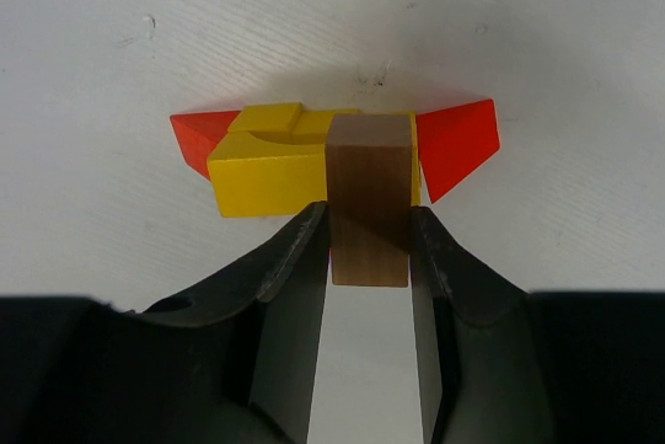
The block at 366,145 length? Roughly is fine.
Around 0.06 metres

